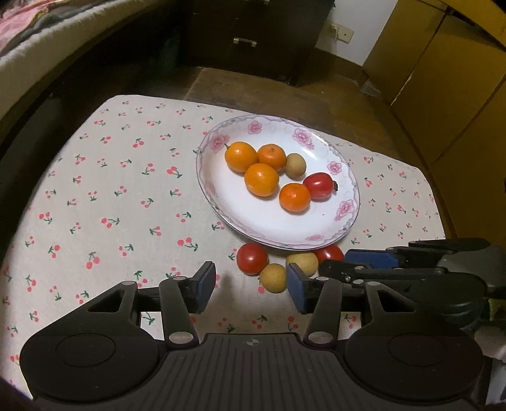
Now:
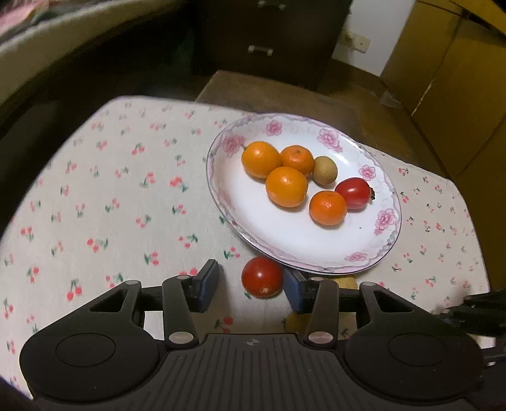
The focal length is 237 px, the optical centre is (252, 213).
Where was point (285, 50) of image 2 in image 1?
[268, 42]
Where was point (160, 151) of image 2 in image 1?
[157, 145]
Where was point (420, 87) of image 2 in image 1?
[400, 78]
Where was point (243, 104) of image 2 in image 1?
[227, 101]
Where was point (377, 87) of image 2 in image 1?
[358, 76]
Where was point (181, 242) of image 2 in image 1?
[178, 218]
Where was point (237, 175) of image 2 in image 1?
[221, 169]
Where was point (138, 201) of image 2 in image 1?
[141, 187]
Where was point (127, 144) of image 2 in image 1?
[128, 138]
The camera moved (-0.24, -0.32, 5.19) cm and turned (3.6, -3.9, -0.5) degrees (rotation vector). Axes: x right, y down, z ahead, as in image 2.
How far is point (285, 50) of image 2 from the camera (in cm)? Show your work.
Same point in image 1: (268, 42)
Lens distortion: too large to triangulate
Depth by eye: about 75.0 cm
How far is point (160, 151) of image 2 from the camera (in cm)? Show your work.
Same point in image 1: (157, 145)
Lens distortion: too large to triangulate
Depth by eye: about 22.6 cm
